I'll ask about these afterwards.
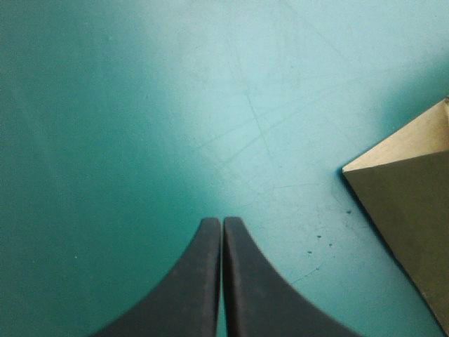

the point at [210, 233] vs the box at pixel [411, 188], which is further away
The box at pixel [411, 188]

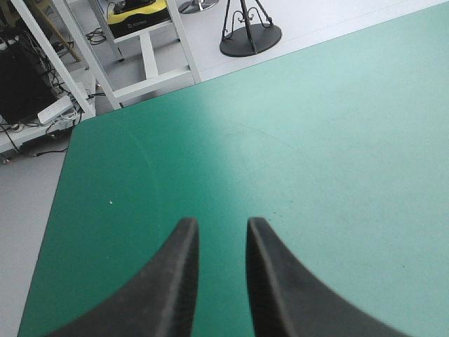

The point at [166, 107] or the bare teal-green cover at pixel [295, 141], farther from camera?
The point at [166, 107]

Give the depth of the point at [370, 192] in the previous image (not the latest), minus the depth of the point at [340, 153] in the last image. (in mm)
-293 millimetres

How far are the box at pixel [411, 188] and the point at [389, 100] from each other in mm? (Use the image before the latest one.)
99 millimetres

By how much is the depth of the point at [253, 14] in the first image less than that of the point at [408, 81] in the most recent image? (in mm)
340 millimetres

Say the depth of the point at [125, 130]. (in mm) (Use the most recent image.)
771 millimetres

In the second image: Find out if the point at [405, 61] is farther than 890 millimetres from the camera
Nope

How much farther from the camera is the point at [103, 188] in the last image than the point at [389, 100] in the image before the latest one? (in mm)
361 millimetres

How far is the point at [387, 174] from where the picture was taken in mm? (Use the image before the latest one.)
221 millimetres

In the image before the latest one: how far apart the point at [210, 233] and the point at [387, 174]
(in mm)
161 millimetres

